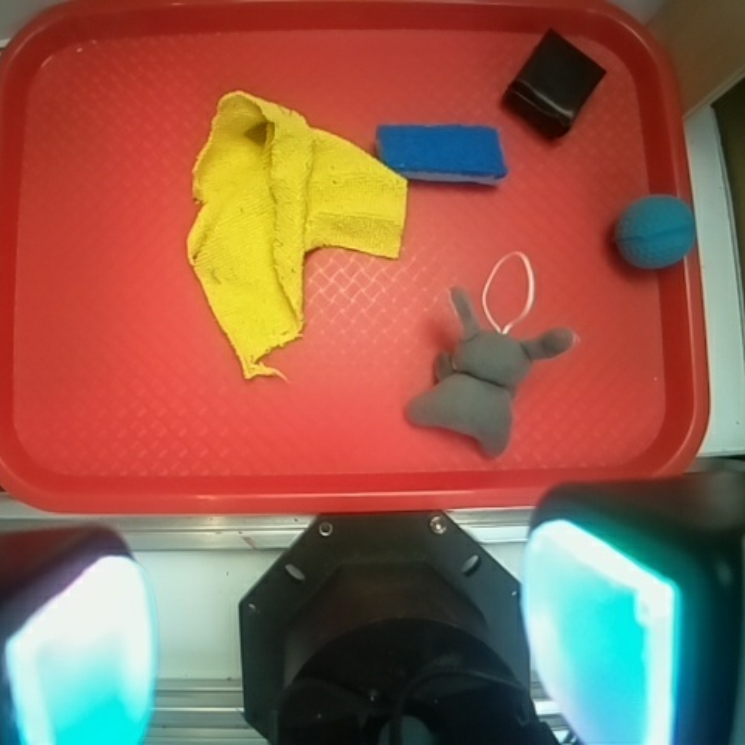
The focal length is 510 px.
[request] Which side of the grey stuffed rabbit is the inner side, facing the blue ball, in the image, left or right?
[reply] Right
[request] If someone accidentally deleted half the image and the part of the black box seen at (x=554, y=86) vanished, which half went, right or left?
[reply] Right
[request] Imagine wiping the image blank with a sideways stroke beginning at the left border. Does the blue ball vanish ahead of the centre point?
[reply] No
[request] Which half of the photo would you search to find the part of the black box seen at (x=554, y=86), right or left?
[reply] Right
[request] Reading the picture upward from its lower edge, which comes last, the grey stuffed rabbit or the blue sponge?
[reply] The blue sponge
